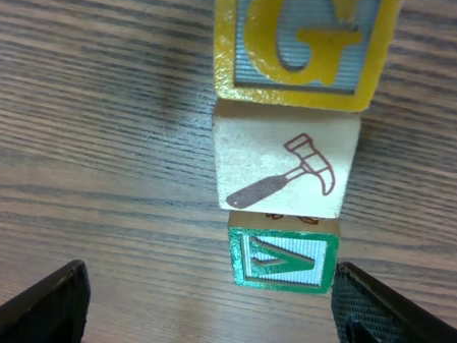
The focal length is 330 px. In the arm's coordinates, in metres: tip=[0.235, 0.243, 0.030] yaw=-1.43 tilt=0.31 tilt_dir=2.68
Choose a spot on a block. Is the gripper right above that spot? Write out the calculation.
Block: at (305, 26)
Where the gripper would land: (226, 189)
Gap right in the image ≈ 0.015 m
Gap up in the image ≈ 0.070 m
Image right, in the arm's axes = (cos(yaw), sin(yaw)) = (cos(-1.43), sin(-1.43)) = (0.140, -0.990)
Image up, in the arm's axes = (-sin(yaw), cos(yaw)) = (0.990, 0.140)
Move = gap right × image right + gap up × image up = 0.015 × (0.140, -0.990) + 0.070 × (0.990, 0.140) = (0.071, -0.005) m
New position = tip + move = (0.235, 0.243) + (0.071, -0.005) = (0.306, 0.238) m
Distance to move = √(0.071² + (-0.005)²) = 0.071 m
Lined up (within 0.02 m)? 0.071 ≥ 0.02, so no
